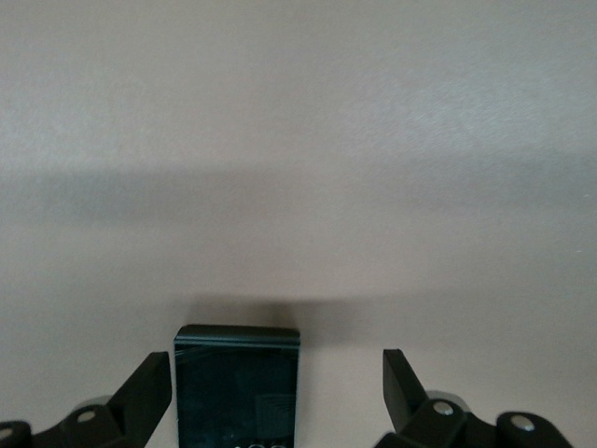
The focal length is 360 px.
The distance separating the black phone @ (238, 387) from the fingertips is six centimetres.
